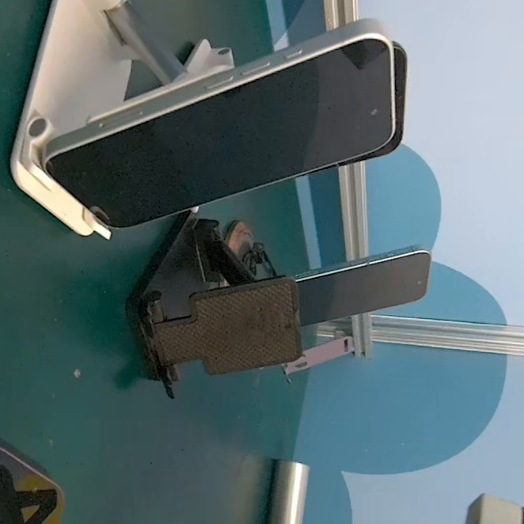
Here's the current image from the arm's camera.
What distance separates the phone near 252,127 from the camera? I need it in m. 0.220 metres
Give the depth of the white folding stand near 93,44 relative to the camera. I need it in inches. 10.3 inches
